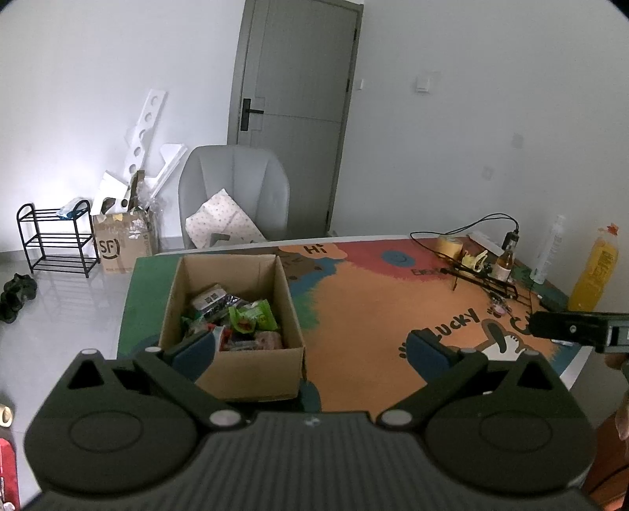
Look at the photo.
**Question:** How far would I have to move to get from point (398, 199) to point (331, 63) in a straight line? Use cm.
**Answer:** about 117 centimetres

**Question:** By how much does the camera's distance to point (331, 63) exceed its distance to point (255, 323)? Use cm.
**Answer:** about 140 centimetres

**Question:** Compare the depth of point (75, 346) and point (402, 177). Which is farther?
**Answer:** point (402, 177)

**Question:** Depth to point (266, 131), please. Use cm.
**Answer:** about 190 centimetres

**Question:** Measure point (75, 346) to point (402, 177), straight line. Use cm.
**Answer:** about 200 centimetres

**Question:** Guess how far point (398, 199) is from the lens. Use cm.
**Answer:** about 160 centimetres

